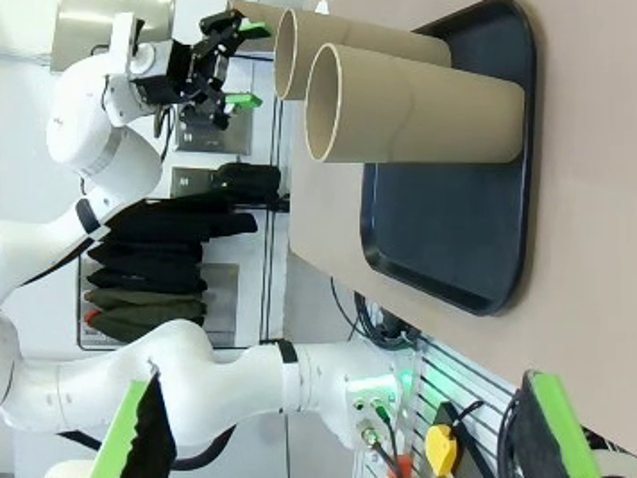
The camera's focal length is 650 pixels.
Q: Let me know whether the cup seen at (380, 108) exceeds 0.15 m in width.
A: No.
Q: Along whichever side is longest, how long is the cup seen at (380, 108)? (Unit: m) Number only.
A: 0.168
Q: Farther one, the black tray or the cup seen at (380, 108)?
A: black tray
